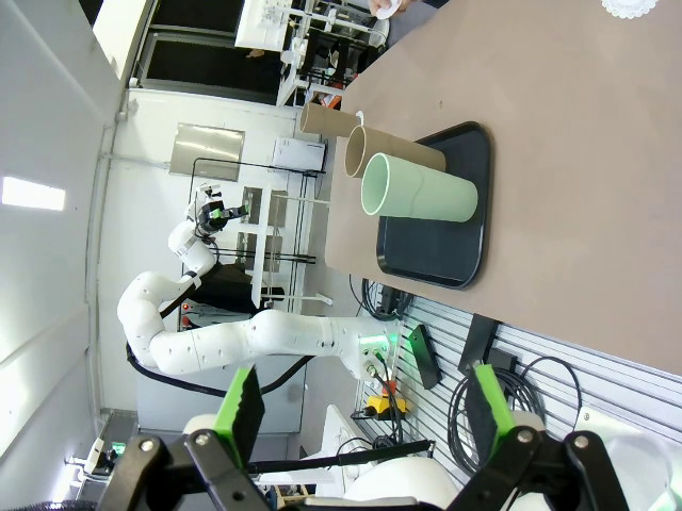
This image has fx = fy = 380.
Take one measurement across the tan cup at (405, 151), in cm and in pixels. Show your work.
Physical span: about 16.0 cm
Edges: (346, 151), (439, 151)
Span in the image = 439 - 346 = 93 px
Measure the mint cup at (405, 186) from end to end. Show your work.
Physical span: about 17.1 cm
Edges: (362, 183), (476, 192)
Span in the image = sqrt((476 - 362)^2 + (192 - 183)^2) = 114 px
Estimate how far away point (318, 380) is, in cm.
404.1
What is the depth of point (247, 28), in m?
2.732
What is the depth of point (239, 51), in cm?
425.8
